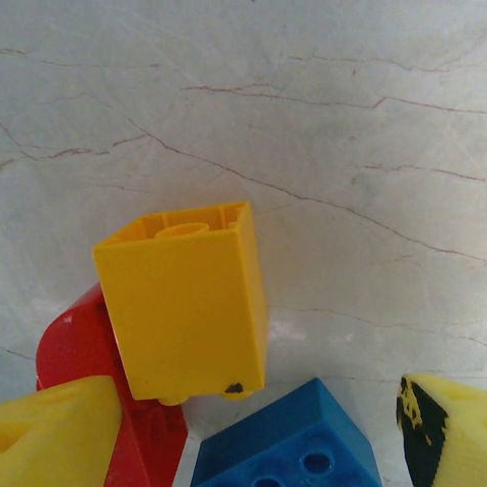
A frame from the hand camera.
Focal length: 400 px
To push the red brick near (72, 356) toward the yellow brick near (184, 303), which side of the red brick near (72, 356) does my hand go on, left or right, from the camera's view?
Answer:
Left
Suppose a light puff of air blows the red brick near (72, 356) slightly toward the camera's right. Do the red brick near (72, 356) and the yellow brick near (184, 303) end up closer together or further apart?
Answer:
Closer together
